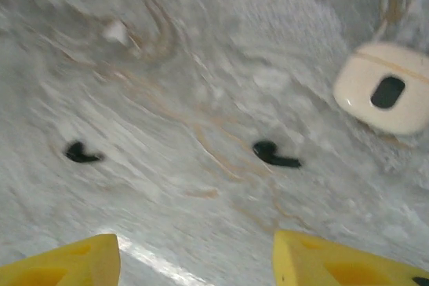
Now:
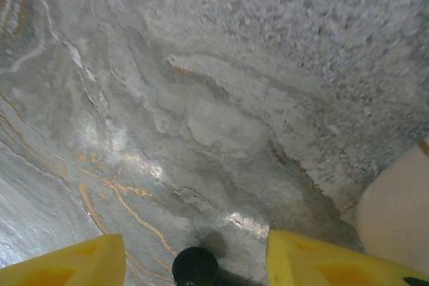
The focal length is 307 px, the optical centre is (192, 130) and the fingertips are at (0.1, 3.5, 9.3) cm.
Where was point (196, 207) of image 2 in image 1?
[260, 120]
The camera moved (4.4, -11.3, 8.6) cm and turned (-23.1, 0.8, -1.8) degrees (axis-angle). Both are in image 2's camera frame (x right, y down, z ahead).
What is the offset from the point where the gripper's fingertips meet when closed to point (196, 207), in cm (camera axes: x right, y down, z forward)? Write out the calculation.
In image 1: (260, 120)
Lens distortion: small
With the camera's turn undone = (260, 120) rotated by (23.1, -0.8, 1.8) degrees = (264, -10)
Shift in y = -10 - 207 = -217 px
Pixels from centre = -10 - 130 = -140 px
Depth = (focal length * move down - pixels from centre * move ahead) / shift = (307 * (-11.3) - (-140) * 8.6) / (-217) = (-3469.1 - (-1204)) / (-217) = -2265.1 / (-217) = 10.4 cm
Right of the camera = (x - centre x) * depth / focal length = (196 - 192) * 10.4 / 307 = 0.1 cm
Down from the camera = (y - centre y) * depth / focal length = (207 - 130) * 10.4 / 307 = 2.6 cm
Offset = (right, down, depth) - fingertips = (0.1, 2.6, 10.4) - (0.1, 3.5, 9.3) = (0.0, -0.9, 1.1) cm
Would closing now pinch that exact spot? maybe
